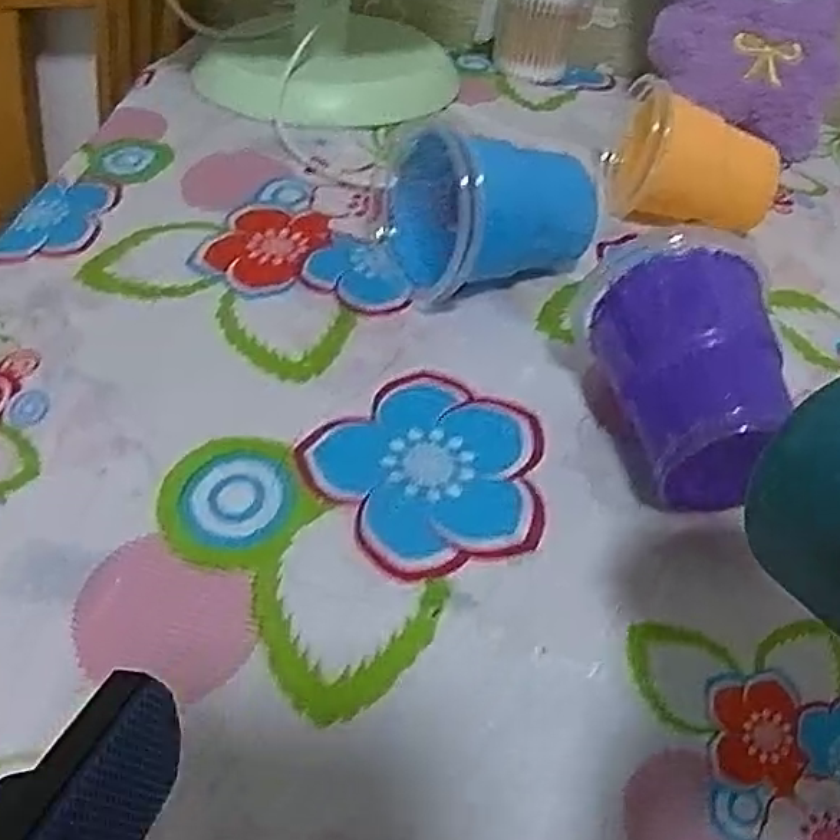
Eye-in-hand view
Determine whether the purple cup at pixel <677, 315> or the orange cup at pixel <677, 165> is closer to the camera. -> The purple cup
I need the width of the purple cup at pixel <677, 315>. -> About 0.060 meters
What is the true length of the purple cup at pixel <677, 315>, not its size in pixels? -> About 0.097 meters
Give your best guess for how wide the blue cup at pixel <477, 211> is. -> About 0.064 meters
